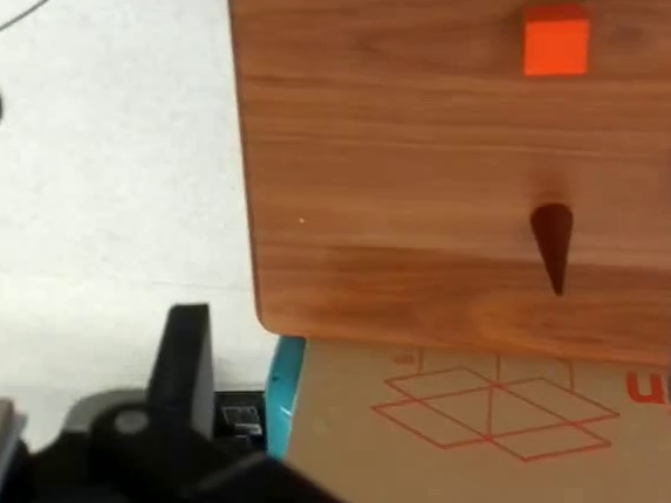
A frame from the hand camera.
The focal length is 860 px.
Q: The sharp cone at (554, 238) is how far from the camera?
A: 49.4 centimeters.
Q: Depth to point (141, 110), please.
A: About 140.7 centimeters.
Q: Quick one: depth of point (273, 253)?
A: It's 57.1 centimeters away.
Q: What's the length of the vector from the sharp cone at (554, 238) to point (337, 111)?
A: They're about 14.4 centimeters apart.
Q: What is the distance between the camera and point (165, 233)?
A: Approximately 154.2 centimeters.
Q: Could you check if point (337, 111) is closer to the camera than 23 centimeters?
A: No.
